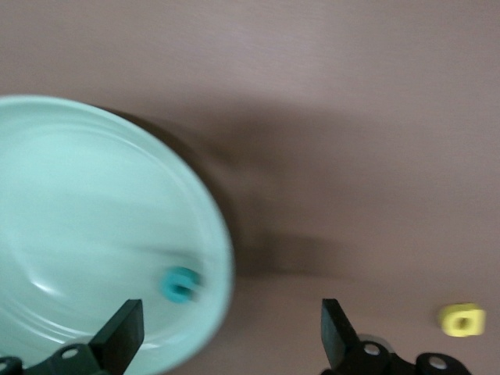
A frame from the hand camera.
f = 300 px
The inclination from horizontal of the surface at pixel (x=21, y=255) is 3°.
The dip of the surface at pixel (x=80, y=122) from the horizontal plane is 41°.
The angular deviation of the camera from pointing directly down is 19°.
